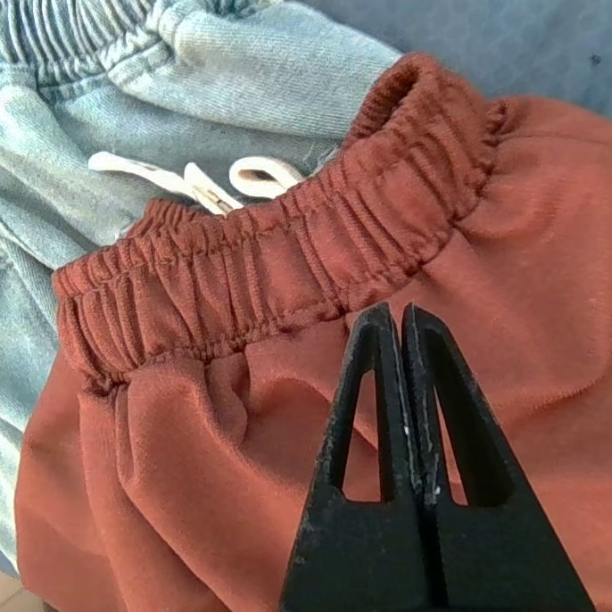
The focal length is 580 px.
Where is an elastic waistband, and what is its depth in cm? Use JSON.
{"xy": [211, 282], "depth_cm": 16.0}
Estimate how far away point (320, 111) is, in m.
0.20
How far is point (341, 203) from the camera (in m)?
0.16
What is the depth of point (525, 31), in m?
0.20
